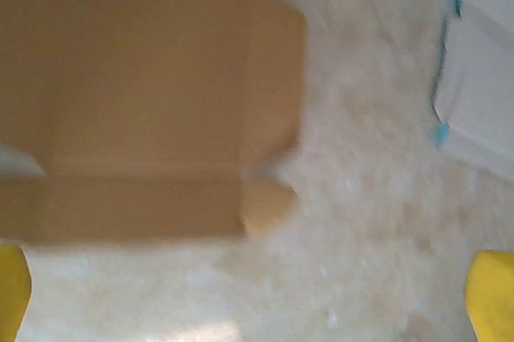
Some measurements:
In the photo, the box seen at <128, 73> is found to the left of the gripper.
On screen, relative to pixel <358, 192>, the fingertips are lower.
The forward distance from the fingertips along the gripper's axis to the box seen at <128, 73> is 211 mm.
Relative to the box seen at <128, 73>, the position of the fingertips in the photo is lower.
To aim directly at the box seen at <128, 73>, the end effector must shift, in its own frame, down.
